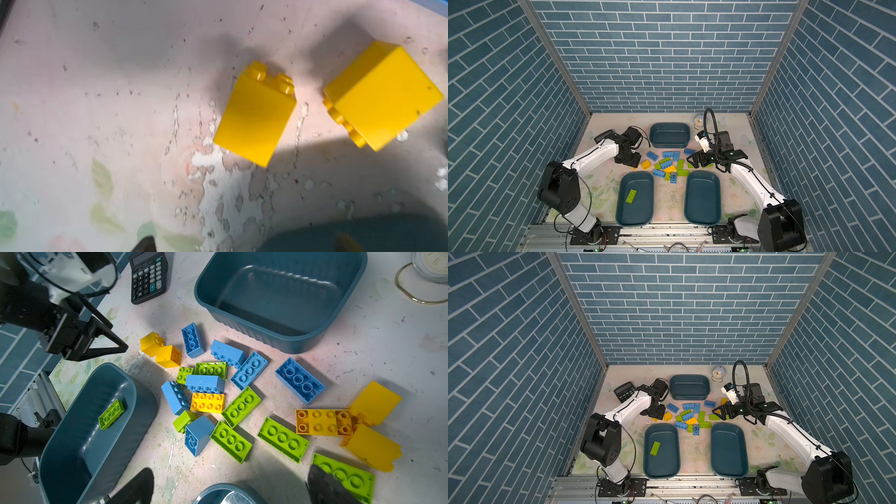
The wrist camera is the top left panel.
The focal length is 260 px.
What two moves in the plane perpendicular to the gripper's axis would put the TCP in line with the yellow brick seen at column 256, row 116? In meters, please.
0.008m to the right and 0.019m up.
How far away does the yellow brick seen at column 256, row 116 sit from the point where this was shot? In meters, please.
0.132m.
